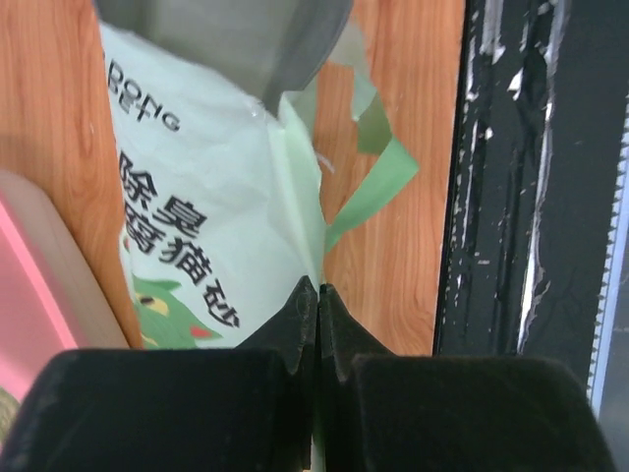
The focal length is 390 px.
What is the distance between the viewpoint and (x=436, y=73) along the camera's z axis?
1.023 feet

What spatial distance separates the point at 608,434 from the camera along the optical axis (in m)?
0.31

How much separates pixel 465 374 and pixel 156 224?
17.9 centimetres

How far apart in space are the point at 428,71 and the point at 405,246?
0.479ft

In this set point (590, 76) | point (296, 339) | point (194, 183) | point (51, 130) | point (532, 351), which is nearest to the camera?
point (296, 339)

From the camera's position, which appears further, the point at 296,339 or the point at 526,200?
the point at 526,200

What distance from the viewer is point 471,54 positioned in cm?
30.6

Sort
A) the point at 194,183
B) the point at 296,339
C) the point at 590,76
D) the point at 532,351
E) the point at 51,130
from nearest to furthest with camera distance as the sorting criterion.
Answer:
the point at 296,339 < the point at 194,183 < the point at 590,76 < the point at 532,351 < the point at 51,130

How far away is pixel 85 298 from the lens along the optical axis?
36.1 cm

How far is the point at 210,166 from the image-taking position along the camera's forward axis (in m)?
0.16

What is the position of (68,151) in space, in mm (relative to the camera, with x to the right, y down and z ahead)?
(-264, -92, 397)

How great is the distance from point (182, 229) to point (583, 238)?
0.970 ft

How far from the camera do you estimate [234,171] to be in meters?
0.16

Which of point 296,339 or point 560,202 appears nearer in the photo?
point 296,339

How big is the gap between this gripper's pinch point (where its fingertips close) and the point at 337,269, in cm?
19.9

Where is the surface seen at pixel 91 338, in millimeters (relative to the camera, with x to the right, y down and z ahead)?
(-205, 89, 341)

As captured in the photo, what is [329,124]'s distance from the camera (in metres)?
0.34

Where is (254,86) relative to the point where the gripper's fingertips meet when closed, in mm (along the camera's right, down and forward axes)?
(-28, -84, 15)

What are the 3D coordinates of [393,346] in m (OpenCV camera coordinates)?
(0.065, 0.096, 0.344)

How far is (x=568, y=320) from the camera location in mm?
306

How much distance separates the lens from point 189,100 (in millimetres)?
143

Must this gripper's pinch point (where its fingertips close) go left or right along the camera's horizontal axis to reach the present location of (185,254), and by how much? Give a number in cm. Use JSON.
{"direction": "left", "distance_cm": 6.8}

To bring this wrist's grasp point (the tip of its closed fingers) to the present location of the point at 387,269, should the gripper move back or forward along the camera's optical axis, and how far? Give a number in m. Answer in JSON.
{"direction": "forward", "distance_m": 0.188}

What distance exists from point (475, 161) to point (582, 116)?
83 mm

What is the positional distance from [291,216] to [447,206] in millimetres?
220

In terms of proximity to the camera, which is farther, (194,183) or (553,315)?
(553,315)

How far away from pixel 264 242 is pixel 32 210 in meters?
0.31
